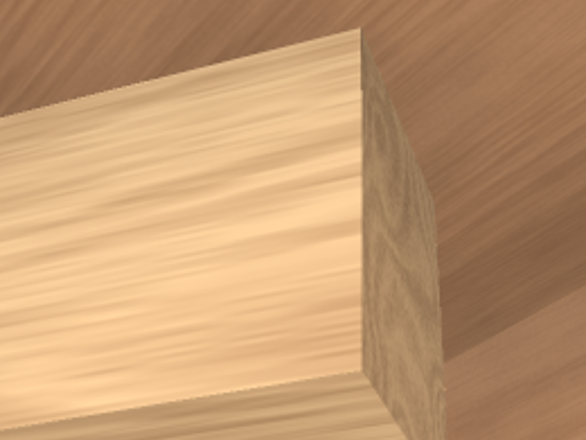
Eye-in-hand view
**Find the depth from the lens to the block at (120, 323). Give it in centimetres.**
11.6 centimetres

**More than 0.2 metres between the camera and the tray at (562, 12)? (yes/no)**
No

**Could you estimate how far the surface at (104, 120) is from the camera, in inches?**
5.5 inches

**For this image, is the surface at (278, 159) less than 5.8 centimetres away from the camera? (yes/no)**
No

